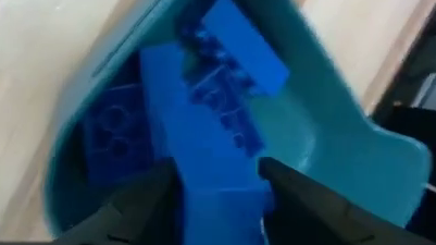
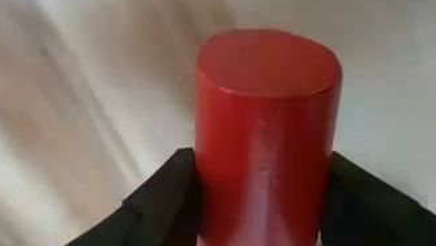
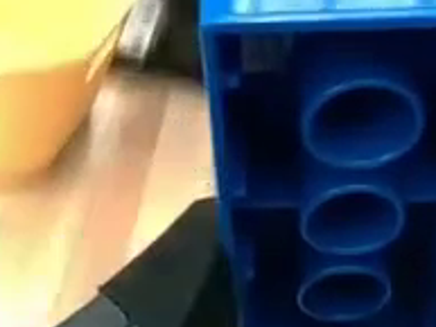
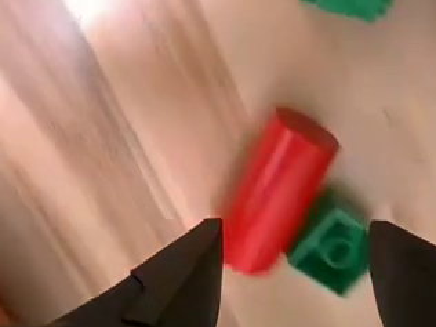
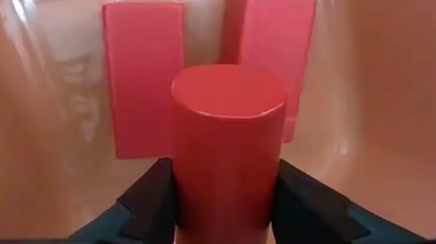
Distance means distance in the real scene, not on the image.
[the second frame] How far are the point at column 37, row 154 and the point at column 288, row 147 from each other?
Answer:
~8cm.
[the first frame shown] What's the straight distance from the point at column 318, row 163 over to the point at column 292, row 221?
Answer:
~20cm.
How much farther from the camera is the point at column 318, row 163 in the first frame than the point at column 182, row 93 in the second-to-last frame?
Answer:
10cm.
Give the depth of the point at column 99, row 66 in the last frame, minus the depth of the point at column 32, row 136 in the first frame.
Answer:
-2cm.
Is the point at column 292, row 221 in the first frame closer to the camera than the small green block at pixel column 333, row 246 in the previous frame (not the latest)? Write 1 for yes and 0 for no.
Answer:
1
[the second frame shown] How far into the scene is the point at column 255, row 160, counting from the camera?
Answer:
~8cm.
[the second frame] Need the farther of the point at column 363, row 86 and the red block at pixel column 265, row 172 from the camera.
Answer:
The point at column 363, row 86.
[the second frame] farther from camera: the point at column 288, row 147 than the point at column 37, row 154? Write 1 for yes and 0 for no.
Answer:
0
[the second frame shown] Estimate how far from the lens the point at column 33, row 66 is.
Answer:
~11cm.
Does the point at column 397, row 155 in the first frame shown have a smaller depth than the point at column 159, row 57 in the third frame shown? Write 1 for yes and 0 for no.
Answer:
1
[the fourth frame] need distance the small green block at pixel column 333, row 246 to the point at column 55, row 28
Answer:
~13cm.
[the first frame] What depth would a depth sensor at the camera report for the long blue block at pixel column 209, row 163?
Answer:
~9cm.
